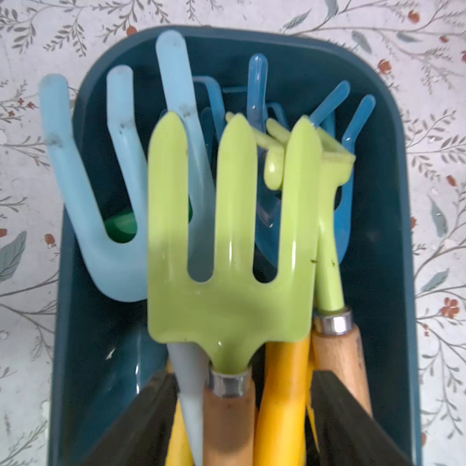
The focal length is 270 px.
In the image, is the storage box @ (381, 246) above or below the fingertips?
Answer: above
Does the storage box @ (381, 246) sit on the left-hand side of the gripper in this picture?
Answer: no
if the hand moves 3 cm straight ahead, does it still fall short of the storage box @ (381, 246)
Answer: yes
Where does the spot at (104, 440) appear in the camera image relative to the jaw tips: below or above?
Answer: below
